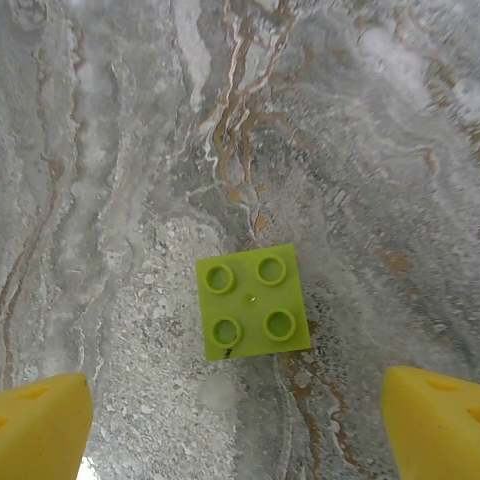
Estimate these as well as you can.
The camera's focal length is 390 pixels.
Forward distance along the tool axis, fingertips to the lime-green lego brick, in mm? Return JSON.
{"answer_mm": 31}
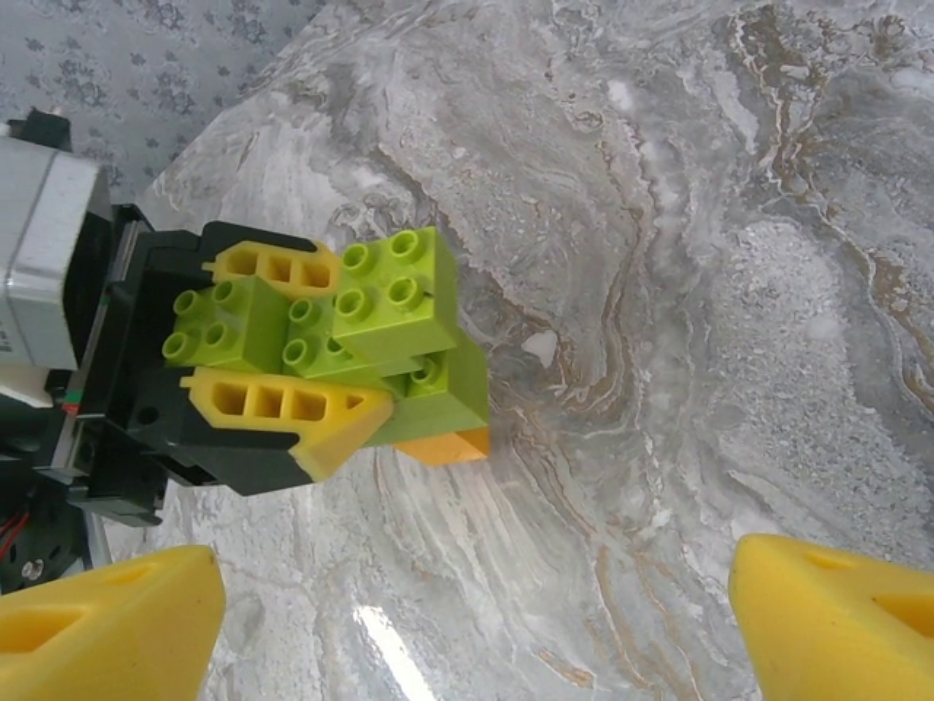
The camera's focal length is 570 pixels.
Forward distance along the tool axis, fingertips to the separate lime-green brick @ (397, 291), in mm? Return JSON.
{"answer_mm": 82}
